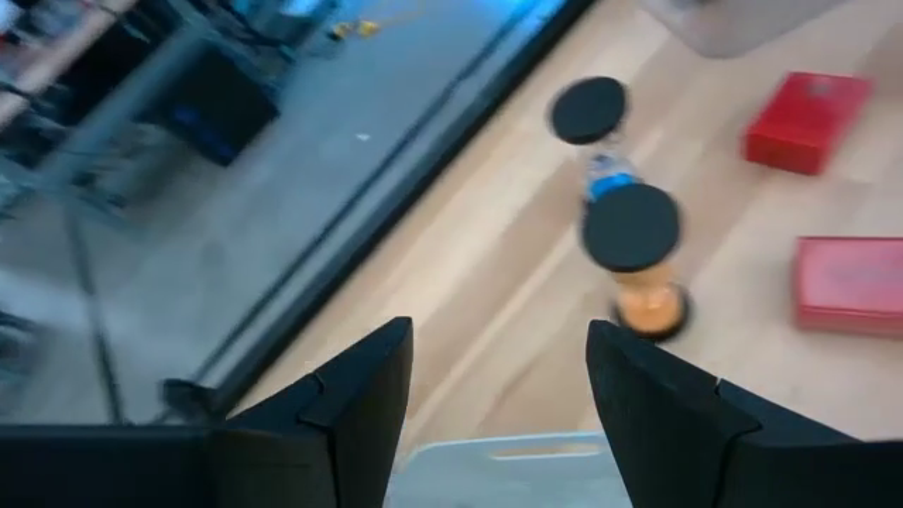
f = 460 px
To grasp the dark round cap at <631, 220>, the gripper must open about 4.2 centimetres.
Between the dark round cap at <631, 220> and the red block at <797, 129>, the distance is 15.2 centimetres.
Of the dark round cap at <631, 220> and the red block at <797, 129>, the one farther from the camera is the red block.
